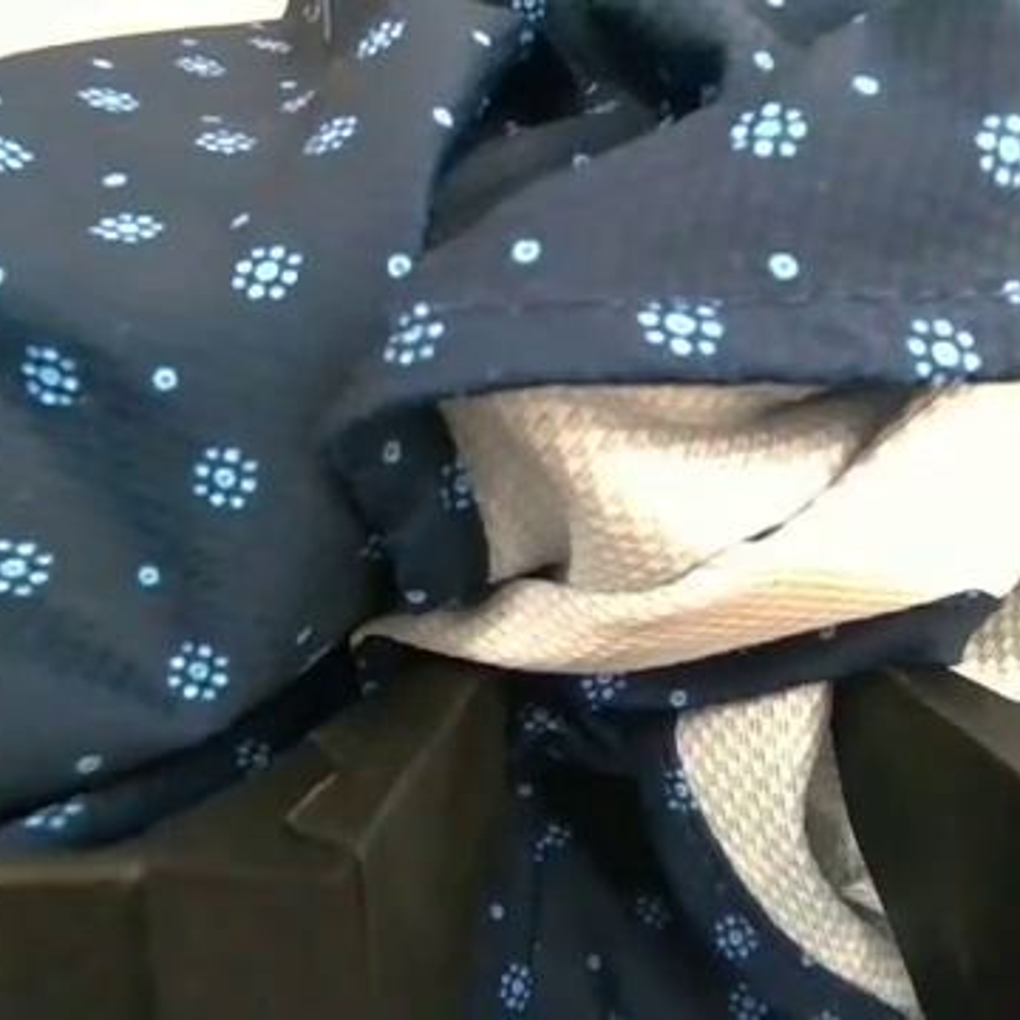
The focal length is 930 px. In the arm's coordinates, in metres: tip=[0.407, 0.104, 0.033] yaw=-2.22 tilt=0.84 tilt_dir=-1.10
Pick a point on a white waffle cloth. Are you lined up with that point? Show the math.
White waffle cloth: pixel (820, 539)
Going straight down, the gripper lands at: (670, 670)
Offset right in the picture ≈ -0.007 m (measured parallel to the ground, though from here the point appears right of the landing spot)
Offset up in the picture ≈ 0.004 m
Picture right, in the arm's axes = (cos(yaw), sin(yaw)) = (cos(-2.22), sin(-2.22)) = (-0.605, -0.797)
Picture up, in the arm's axes = (-sin(yaw), cos(yaw)) = (0.797, -0.605)
Move = offset right * picture right + offset up * picture up = -0.007 * (-0.605, -0.797) + 0.004 * (0.797, -0.605) = (0.007, 0.003) m
Goal = tip + move = (0.407, 0.104) + (0.007, 0.003) = (0.414, 0.107) m
Length of the move = sqrt(0.007^2 + 0.003^2) = 0.008 m
Lined up (within 0.02 m)? 0.008 < 0.02, so yes
